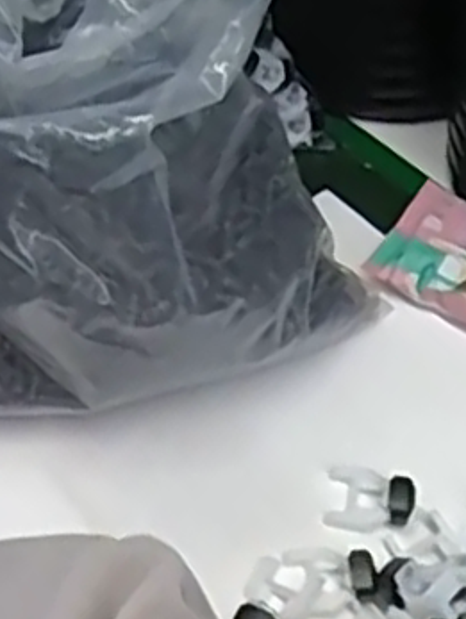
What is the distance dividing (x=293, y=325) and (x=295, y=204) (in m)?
0.049

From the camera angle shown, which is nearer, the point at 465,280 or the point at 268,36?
the point at 465,280

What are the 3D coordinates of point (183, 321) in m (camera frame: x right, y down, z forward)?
(-0.017, 0.004, 0.337)

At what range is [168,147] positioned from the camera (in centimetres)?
35.6

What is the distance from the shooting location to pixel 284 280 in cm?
37.1

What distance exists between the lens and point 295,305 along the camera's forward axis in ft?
1.239

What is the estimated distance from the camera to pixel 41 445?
0.381 m

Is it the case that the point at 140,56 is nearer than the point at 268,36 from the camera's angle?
Yes

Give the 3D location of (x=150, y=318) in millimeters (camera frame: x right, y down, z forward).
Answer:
(-27, 3, 333)

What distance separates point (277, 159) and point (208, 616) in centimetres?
17.6

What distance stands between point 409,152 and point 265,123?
0.161 meters

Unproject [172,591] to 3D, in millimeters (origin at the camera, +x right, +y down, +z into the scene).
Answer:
(-17, 75, 277)

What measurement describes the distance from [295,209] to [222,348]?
0.067 m

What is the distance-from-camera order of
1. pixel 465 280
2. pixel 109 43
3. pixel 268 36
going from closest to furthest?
1. pixel 109 43
2. pixel 465 280
3. pixel 268 36

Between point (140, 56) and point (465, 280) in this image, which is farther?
point (465, 280)

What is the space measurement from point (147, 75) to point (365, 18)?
213 millimetres

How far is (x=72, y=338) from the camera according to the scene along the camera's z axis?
33.3cm

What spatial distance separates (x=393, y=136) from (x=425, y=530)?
0.752 feet

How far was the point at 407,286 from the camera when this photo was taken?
42.2 centimetres

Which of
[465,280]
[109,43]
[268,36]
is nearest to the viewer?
[109,43]

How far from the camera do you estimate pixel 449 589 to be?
0.335m

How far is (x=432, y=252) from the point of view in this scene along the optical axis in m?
0.422

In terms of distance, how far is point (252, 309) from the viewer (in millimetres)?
355
